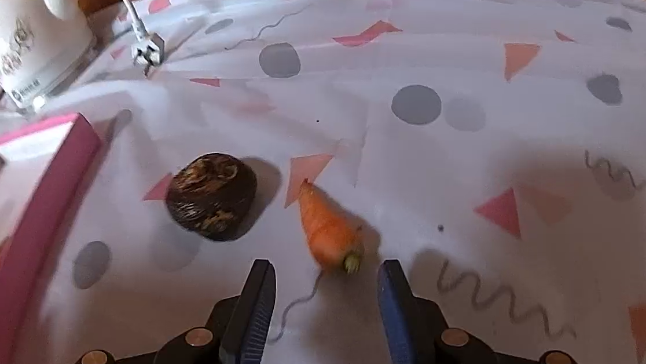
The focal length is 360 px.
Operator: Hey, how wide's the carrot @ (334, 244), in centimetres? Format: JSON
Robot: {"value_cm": 1.9}
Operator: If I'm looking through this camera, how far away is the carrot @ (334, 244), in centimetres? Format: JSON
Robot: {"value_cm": 14.3}
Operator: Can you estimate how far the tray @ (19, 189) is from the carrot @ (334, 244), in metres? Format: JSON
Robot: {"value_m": 0.286}
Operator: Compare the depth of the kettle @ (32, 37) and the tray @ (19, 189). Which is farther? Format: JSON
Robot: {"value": "kettle"}
